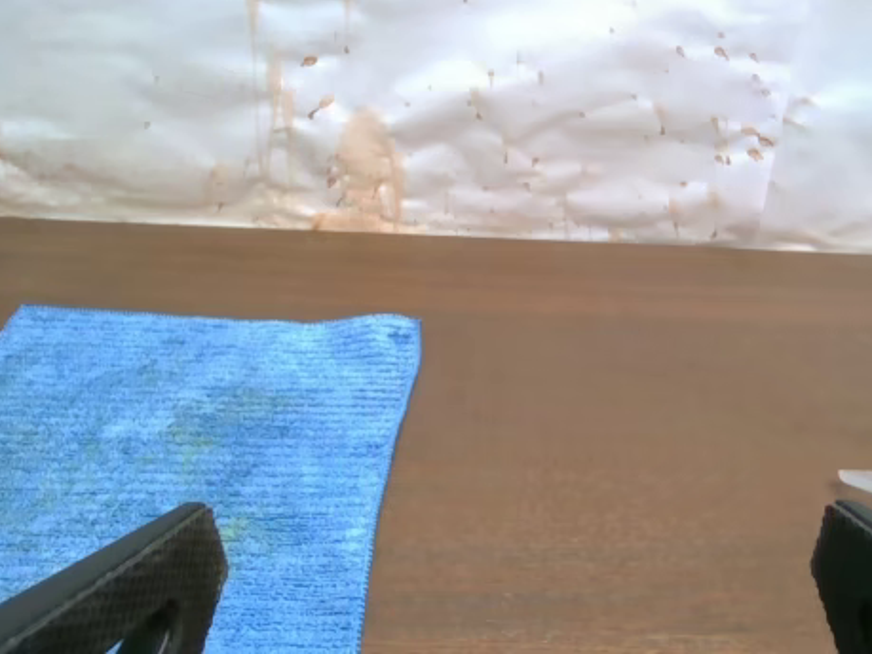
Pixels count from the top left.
The blue cloth at pixel (113, 415) — how far ahead of the fingertips along the approach axis? In meters, please.

0.208 meters

In the photo, does the blue cloth at pixel (113, 415) appear to the left of the hand? (Y/N)

Y

